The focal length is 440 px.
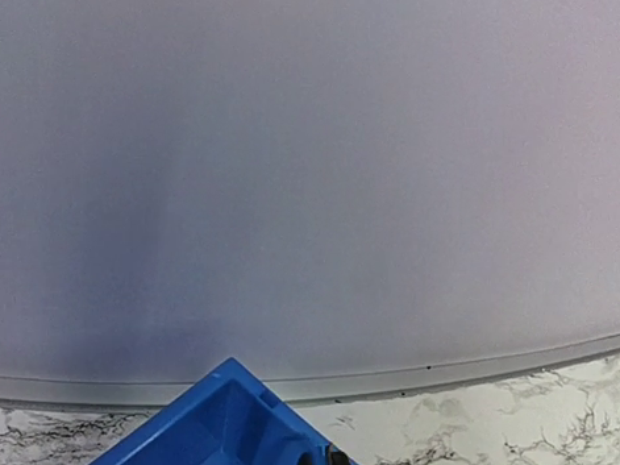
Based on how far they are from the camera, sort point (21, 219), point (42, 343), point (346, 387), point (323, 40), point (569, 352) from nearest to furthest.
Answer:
point (323, 40) < point (21, 219) < point (42, 343) < point (346, 387) < point (569, 352)

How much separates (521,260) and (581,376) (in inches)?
9.92

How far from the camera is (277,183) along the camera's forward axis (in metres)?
0.241

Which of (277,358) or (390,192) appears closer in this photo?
(390,192)

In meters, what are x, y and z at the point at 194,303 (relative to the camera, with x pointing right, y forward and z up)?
(-0.080, 0.296, -0.049)

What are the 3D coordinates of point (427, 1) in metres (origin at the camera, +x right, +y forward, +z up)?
(0.054, 0.183, 0.107)

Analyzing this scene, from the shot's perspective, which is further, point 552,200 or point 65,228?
point 552,200

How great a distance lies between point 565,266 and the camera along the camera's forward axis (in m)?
0.366

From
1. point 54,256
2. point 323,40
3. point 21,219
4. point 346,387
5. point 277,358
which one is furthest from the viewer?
point 346,387

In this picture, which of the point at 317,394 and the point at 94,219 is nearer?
the point at 94,219

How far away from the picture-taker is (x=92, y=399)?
32.6cm

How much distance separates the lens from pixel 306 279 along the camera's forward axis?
30.1cm

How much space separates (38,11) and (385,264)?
10.15 inches

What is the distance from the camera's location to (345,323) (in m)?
0.347

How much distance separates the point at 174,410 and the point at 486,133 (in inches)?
9.48

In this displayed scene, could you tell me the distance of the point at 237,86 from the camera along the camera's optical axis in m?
0.197

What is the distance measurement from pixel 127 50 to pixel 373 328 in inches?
11.02

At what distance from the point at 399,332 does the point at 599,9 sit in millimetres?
294

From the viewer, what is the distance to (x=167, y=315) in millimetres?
299

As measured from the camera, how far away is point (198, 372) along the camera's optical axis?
0.357 m

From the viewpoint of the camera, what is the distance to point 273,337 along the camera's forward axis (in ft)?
1.119

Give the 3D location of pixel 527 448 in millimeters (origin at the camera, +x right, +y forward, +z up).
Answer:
(218, 374, -217)

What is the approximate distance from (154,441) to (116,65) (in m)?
0.194
